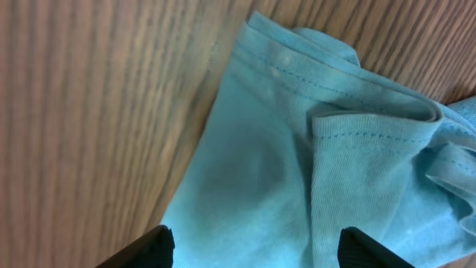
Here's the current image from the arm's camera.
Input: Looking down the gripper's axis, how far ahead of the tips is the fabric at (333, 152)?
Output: That'd be 1.3 inches.
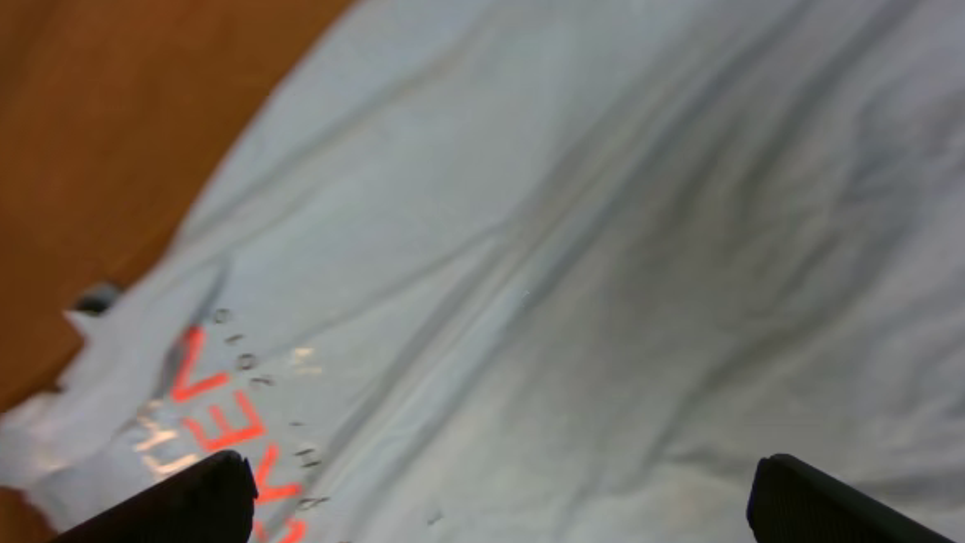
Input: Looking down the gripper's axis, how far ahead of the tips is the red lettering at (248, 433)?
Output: That'd be 8.0 inches.
